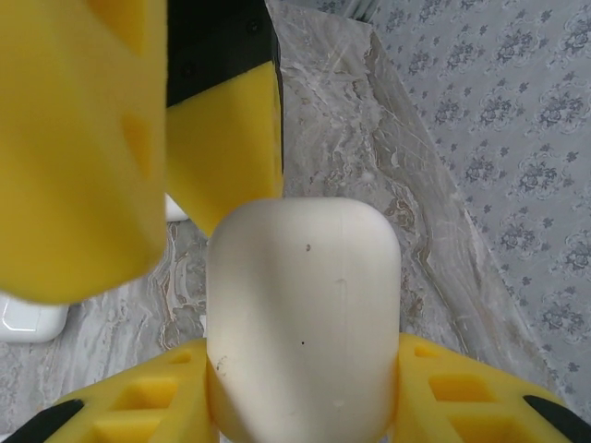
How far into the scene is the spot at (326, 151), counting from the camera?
about 0.482 metres
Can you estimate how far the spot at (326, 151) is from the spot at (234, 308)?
about 0.427 metres
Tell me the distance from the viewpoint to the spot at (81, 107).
about 0.030 metres
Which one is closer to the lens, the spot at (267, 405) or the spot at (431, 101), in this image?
the spot at (267, 405)
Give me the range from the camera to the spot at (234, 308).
about 0.074 metres
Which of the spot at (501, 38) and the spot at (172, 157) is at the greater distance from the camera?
the spot at (501, 38)
